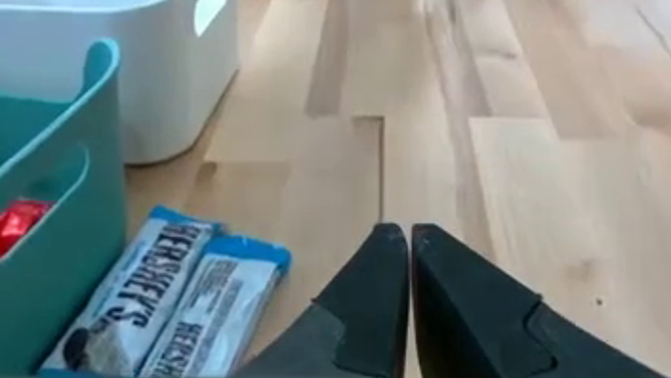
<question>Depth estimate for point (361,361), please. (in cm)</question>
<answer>6.2</answer>
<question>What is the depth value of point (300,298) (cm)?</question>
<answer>22.8</answer>
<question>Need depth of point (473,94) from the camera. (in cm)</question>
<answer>34.2</answer>
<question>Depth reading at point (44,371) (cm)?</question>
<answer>19.5</answer>
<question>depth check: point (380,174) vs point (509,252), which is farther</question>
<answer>point (380,174)</answer>
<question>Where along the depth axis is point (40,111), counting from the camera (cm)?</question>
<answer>24.9</answer>
